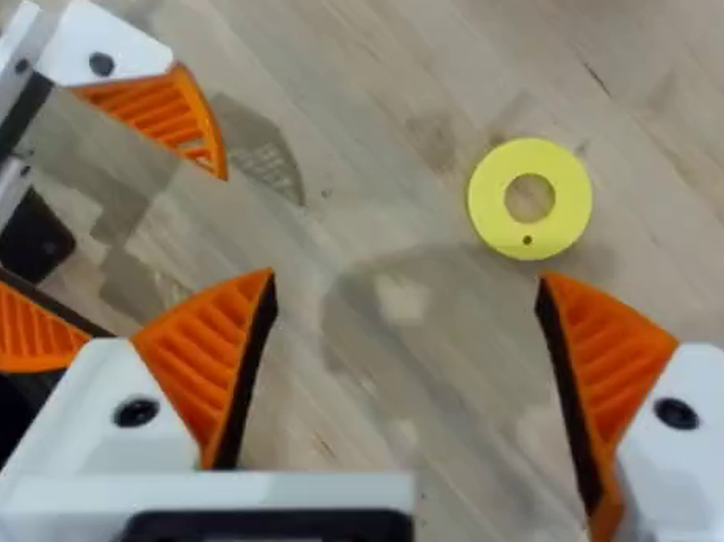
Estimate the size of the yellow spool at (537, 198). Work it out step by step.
True size ~ 8.9 cm
Edge pixels: (467, 198), (591, 198)
Apparent size = 591 - 467 = 124 px
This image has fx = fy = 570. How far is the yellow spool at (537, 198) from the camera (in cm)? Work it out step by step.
Distance from the camera = focal length * true size / apparent size = 570 * 8.9 / 124 = 40.9 cm
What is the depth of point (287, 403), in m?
0.44
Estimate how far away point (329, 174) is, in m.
0.43
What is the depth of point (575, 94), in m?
0.43
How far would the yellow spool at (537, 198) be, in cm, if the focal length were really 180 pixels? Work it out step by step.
Distance from the camera = focal length * true size / apparent size = 180 * 8.9 / 124 = 12.9 cm
